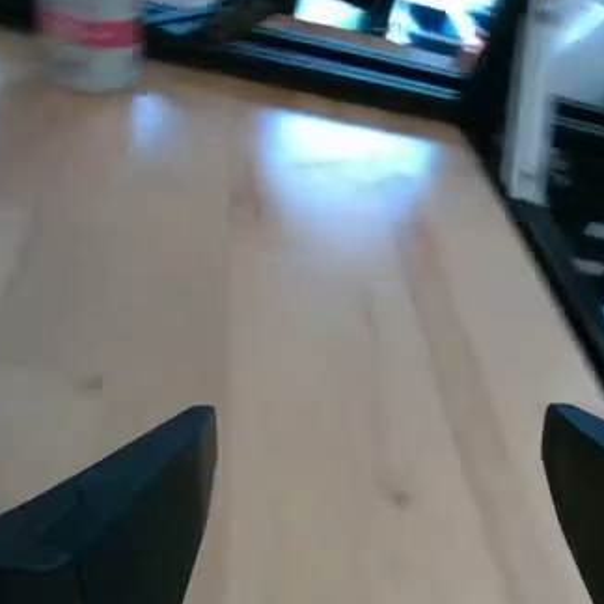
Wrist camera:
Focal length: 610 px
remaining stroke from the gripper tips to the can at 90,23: 0.30 m
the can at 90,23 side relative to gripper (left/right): left
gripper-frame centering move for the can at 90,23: left 0.15 m, up 0.10 m
